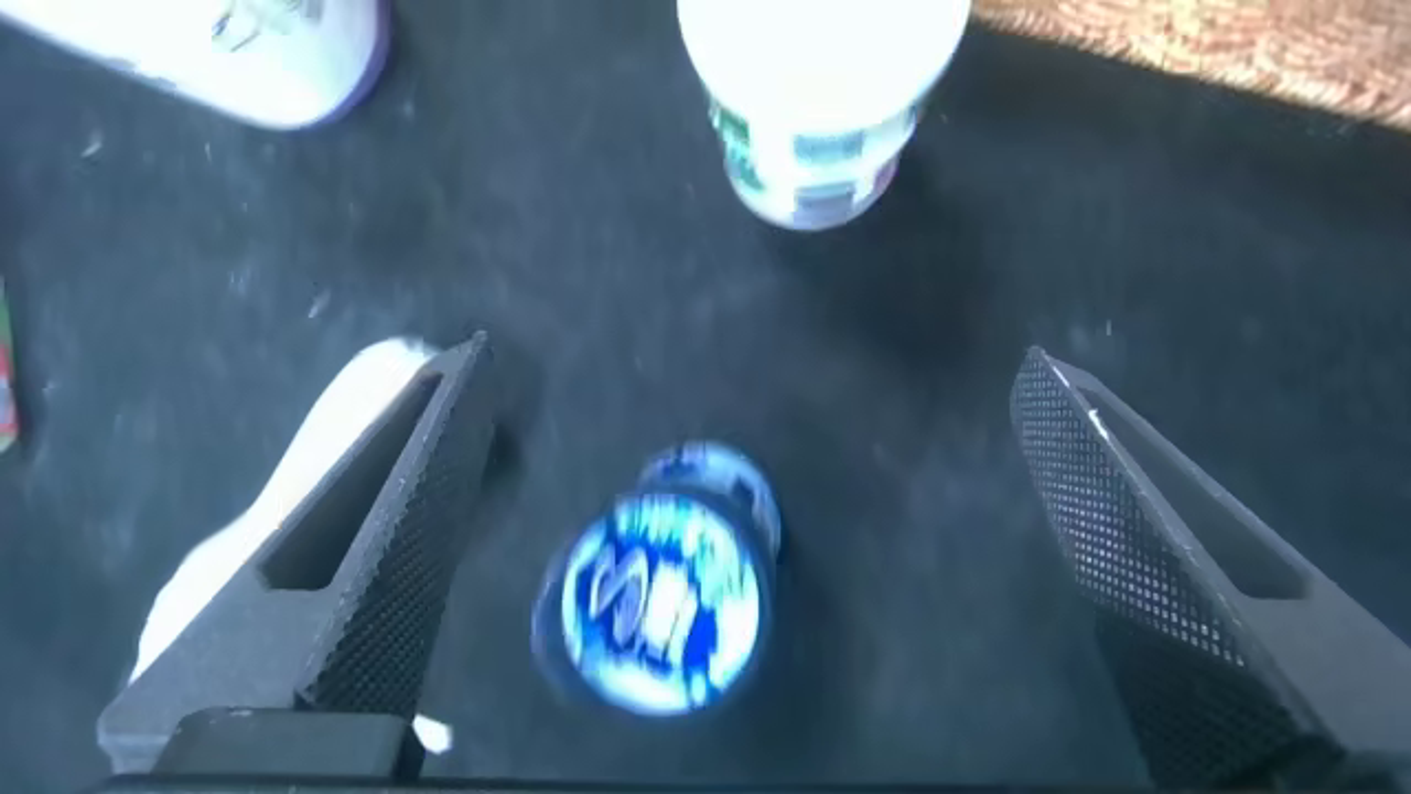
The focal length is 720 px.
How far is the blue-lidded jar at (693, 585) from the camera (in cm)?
14.8
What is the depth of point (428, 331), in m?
0.23
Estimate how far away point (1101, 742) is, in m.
0.21
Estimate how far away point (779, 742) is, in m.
0.23
